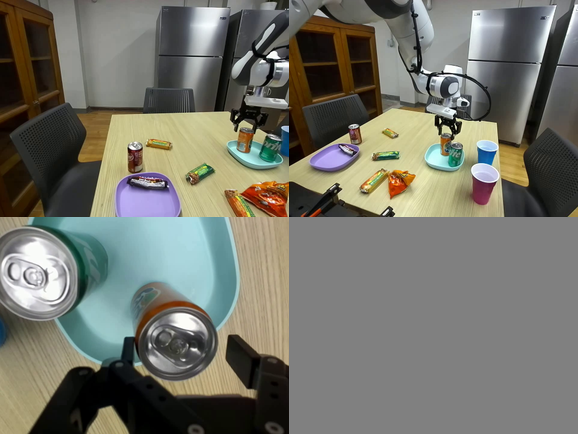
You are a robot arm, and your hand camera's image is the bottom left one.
3D distance between the spot at pixel [32, 337] and the spot at pixel [283, 421]: 25.2 cm
3D distance between the teal plate near [163, 253] and the spot at pixel [243, 325]: 12.8 cm
3D distance between the spot at pixel [241, 335] and the spot at pixel [278, 244]: 10.5 cm
3D distance between the spot at pixel [118, 232] and the spot at pixel [140, 310]: 9.7 cm
